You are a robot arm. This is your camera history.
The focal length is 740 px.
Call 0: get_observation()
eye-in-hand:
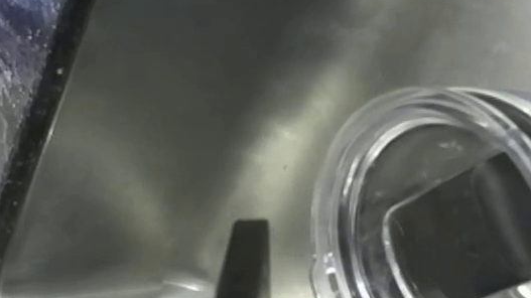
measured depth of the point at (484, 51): 292 millimetres
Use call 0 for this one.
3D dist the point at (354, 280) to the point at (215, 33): 159 millimetres
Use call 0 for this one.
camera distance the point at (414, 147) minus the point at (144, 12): -108 millimetres
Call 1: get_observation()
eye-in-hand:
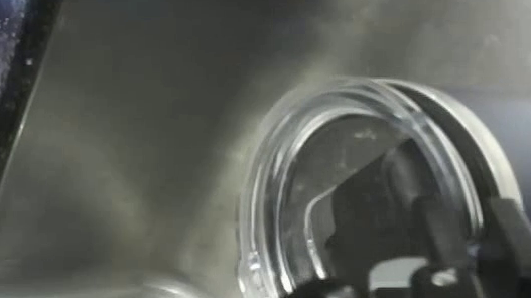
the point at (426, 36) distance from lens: 298 millimetres
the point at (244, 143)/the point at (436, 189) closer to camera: the point at (436, 189)
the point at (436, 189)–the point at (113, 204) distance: 234 millimetres
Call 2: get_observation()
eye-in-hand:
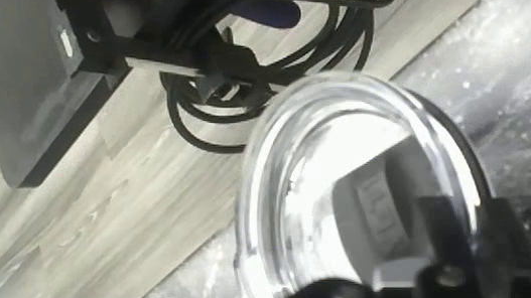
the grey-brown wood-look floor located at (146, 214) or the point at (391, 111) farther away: the grey-brown wood-look floor located at (146, 214)
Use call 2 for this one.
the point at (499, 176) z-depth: 223 millimetres
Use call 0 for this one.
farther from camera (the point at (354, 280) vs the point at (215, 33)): the point at (215, 33)
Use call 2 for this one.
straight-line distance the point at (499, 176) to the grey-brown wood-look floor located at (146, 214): 1544 millimetres
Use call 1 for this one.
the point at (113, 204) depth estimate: 381 millimetres
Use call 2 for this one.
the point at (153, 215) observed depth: 1704 millimetres
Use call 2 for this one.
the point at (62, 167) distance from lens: 1980 millimetres
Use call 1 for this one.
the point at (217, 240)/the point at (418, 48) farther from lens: the point at (217, 240)
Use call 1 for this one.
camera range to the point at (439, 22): 294 millimetres
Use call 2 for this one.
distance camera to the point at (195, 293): 332 millimetres
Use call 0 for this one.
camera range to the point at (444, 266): 221 millimetres
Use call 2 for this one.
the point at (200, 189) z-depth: 1596 millimetres
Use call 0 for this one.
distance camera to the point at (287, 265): 401 millimetres
